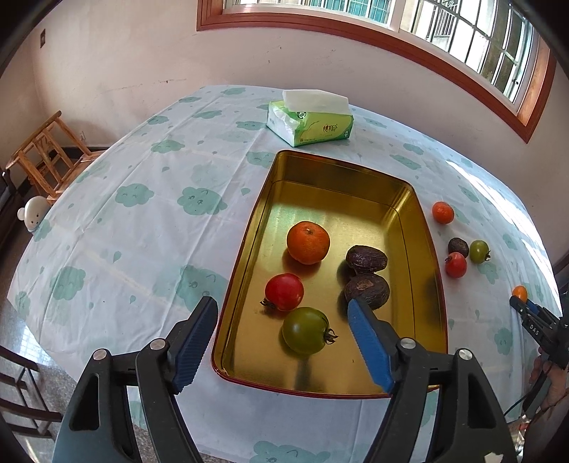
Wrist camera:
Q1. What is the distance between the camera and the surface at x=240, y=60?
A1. ~644 millimeters

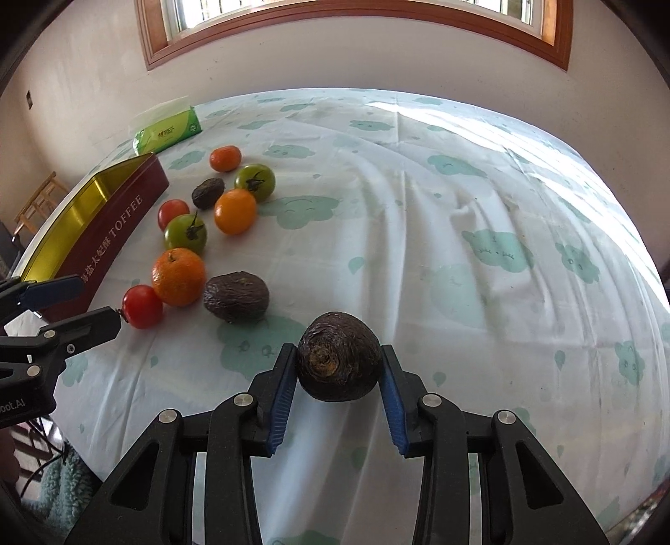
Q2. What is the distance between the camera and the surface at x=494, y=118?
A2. ~391 millimeters

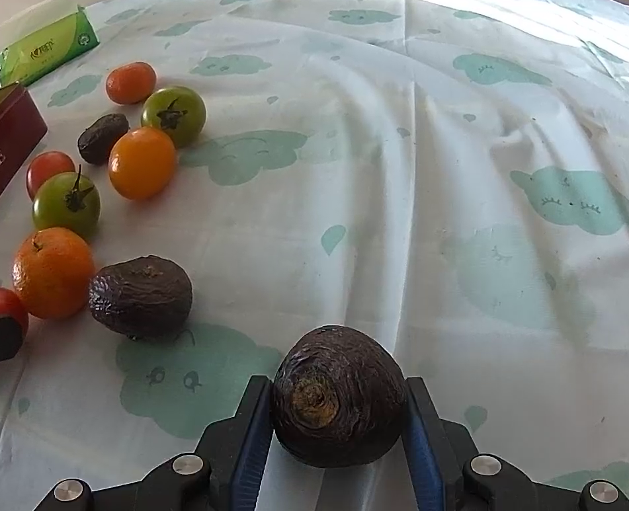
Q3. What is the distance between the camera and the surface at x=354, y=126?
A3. ~213 millimeters

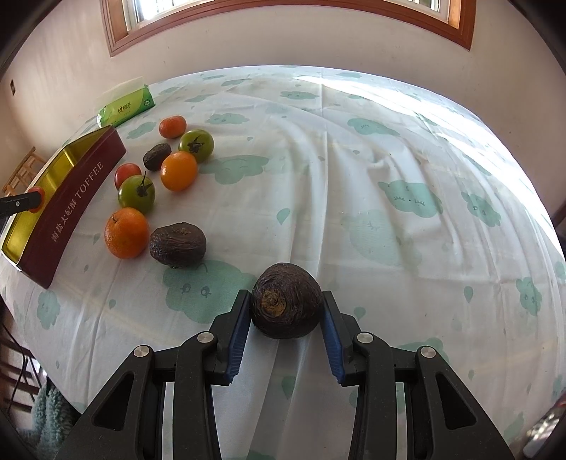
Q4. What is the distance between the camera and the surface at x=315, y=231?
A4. ~154 millimeters

